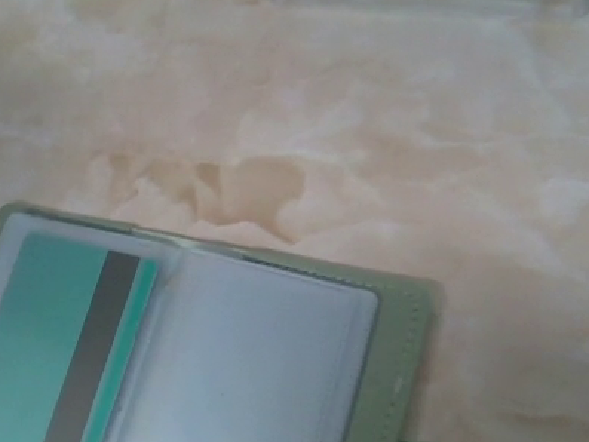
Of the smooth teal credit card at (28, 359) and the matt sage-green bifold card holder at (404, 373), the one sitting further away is the smooth teal credit card.
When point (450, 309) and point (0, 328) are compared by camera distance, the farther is point (0, 328).
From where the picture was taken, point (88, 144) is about 21.9 cm away.
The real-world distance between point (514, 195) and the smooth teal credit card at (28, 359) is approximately 15.7 cm.
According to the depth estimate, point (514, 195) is 16.8 cm from the camera.
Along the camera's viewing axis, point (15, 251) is 19.9 cm out.
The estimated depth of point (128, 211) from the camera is 20.3 cm.
